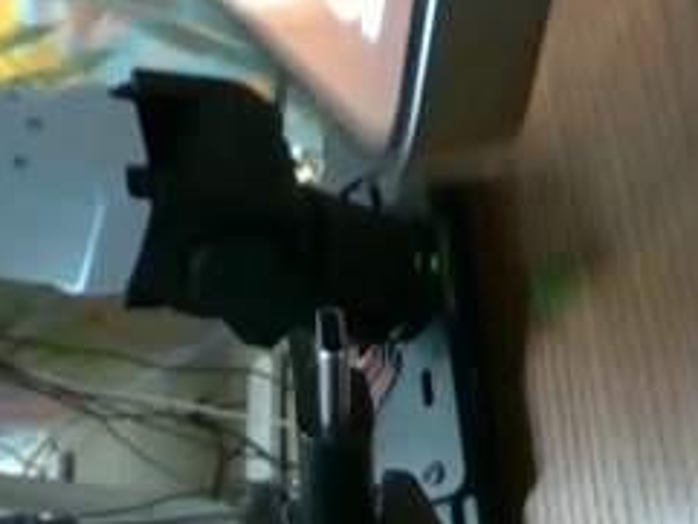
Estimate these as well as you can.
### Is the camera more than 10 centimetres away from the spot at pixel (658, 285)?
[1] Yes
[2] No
1

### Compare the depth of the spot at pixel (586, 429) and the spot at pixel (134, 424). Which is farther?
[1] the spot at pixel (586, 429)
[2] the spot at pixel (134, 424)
2

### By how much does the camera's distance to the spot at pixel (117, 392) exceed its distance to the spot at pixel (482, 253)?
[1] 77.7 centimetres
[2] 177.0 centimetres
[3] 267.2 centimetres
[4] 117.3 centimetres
2

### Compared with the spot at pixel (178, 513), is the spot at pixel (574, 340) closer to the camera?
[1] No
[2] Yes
2

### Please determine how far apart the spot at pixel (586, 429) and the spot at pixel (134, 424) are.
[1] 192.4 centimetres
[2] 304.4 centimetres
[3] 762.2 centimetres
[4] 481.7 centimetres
1

